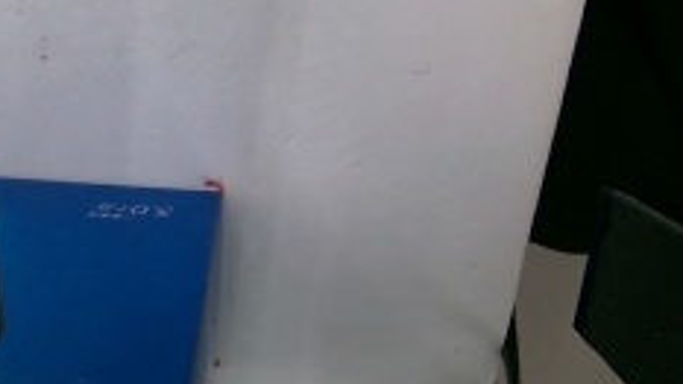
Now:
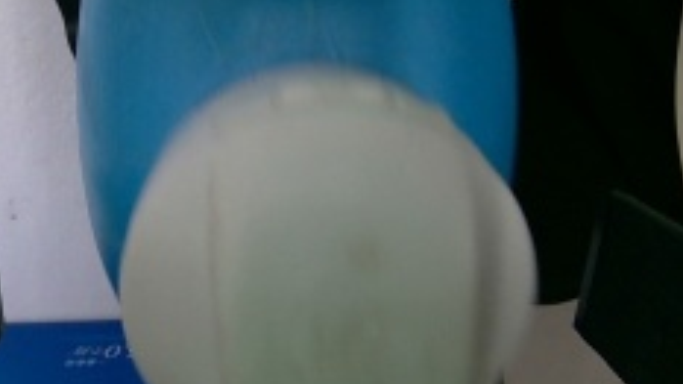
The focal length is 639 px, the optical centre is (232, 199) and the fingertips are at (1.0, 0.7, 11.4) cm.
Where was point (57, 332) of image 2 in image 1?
[78, 191]
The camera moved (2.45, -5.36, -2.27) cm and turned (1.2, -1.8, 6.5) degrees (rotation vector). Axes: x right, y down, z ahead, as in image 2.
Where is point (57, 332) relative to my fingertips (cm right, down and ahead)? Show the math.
Match in image 1: (78, 191)
Lens distortion: small
With the camera's turn undone = (78, 191) rotated by (-1.2, 1.8, -6.5) degrees = (100, 221)
Shift in y = 221 − 332 = -111 px
Pixels from centre = 221 − 199 = 22 px
Depth = (focal length × move down − pixels from centre × move ahead) / shift = (639 × (-5.36) − 22 × (-2.27)) / (-111) = (-3425.04 − (-49.94)) / (-111) = -3375.1 / (-111) = 30.4 cm
Right of the camera = (x − centre x) × depth / focal length = (57 − 232) × 30.4 / 639 = -8.3 cm
Down from the camera = (y − centre y) × depth / focal length = (332 − 199) × 30.4 / 639 = 6.3 cm
Offset = (right, down, depth) − fingertips = (-8.3, 6.3, 30.4) − (1.0, 0.7, 11.4) = (-9.3, 5.6, 19.0) cm
Between the fingers? no
